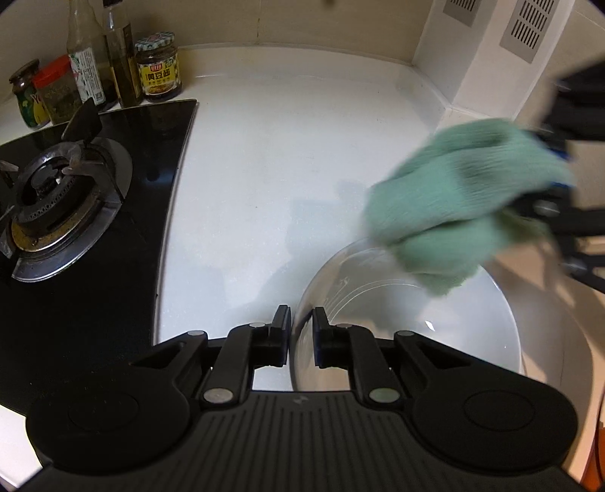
At what distance from the camera does the surface at (106, 360) appear? [cm] No need to be exact. Tell me briefly. -> About 17 centimetres.
Looking at this photo, what's the depth of the surface at (452, 377)? [cm] No need to be exact. Tell me briefly. -> Somewhere near 6 centimetres.
How far back from the lens is the surface at (433, 470)? [cm] No need to be exact. Tell me briefly. -> 4 centimetres or so.
What depth would a depth sensor at the camera report for the surface at (196, 227)? [cm] No need to be exact. Answer in a sentence. -> I'd say 24 centimetres.
How far off is the surface at (346, 182) from whoever took this picture? [cm] No need to be exact. Tell me briefly. -> About 30 centimetres.
camera to the surface at (382, 117) longer than camera to the surface at (525, 349)? Yes or no? -> Yes.
